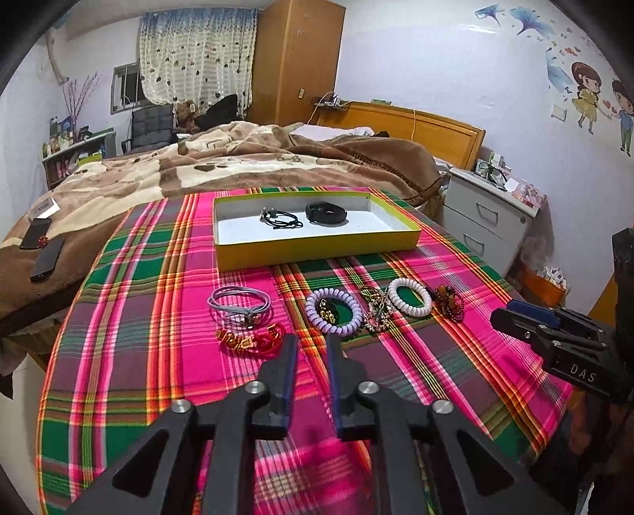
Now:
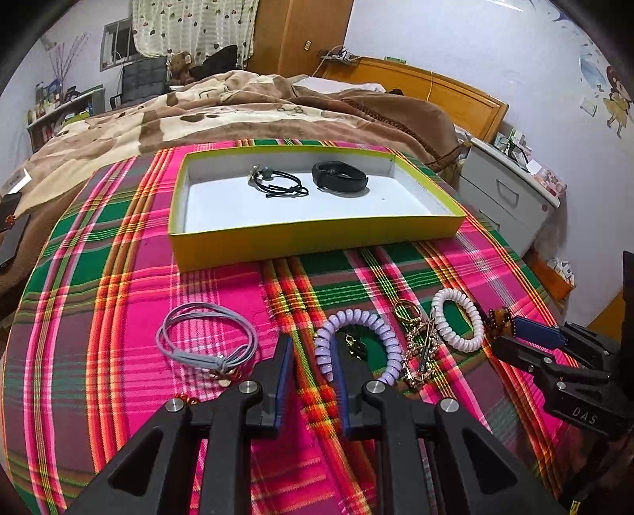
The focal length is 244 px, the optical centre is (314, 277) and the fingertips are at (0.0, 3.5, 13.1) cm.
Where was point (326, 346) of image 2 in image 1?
[312, 305]
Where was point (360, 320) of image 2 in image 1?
[334, 293]
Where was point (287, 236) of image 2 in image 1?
[290, 249]
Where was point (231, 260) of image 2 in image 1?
[252, 265]
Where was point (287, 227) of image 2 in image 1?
[290, 241]
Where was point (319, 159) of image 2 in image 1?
[310, 201]
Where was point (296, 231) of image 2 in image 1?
[295, 246]
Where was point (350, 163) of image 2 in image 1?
[334, 202]
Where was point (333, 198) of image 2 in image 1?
[321, 228]
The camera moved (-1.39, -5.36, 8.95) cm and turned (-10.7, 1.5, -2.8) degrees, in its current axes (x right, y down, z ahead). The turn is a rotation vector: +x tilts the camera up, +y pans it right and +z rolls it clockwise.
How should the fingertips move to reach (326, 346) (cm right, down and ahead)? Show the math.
Same point in image 1: (312, 305)
Lens distortion: small
With the camera's turn undone = (312, 305) rotated by (10.7, -1.5, 2.8) degrees = (305, 259)
Parallax in y = 259 − 346 = -87 px
Pixels from centre = 259 − 277 = -18 px
Depth = (focal length × move down − pixels from centre × move ahead) / parallax = (244 × (-5.36) − (-18) × 8.95) / (-87) = (-1307.84 − (-161.1)) / (-87) = -1146.74 / (-87) = 13.2 cm
Right of the camera = (x − centre x) × depth / focal length = (326 − 314) × 13.2 / 244 = 0.6 cm
Down from the camera = (y − centre y) × depth / focal length = (346 − 277) × 13.2 / 244 = 3.7 cm
Offset = (right, down, depth) − fingertips = (0.6, 3.7, 13.2) − (0.0, 3.5, 13.1) = (0.6, 0.2, 0.1) cm
If I closed now, would that point be between the fingertips? yes
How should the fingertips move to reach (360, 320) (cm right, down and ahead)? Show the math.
Same point in image 1: (334, 293)
Lens distortion: small
With the camera's turn undone = (334, 293) rotated by (10.7, -1.5, 2.8) degrees = (328, 248)
Parallax in y = 248 − 320 = -72 px
Pixels from centre = 248 − 277 = -29 px
Depth = (focal length × move down − pixels from centre × move ahead) / parallax = (244 × (-5.36) − (-29) × 8.95) / (-72) = (-1307.84 − (-259.55)) / (-72) = -1048.29 / (-72) = 14.6 cm
Right of the camera = (x − centre x) × depth / focal length = (360 − 314) × 14.6 / 244 = 2.8 cm
Down from the camera = (y − centre y) × depth / focal length = (320 − 277) × 14.6 / 244 = 2.6 cm
Offset = (right, down, depth) − fingertips = (2.8, 2.6, 14.6) − (0.0, 3.5, 13.1) = (2.8, -0.9, 1.5) cm
If I closed now, would that point be between the fingertips? no
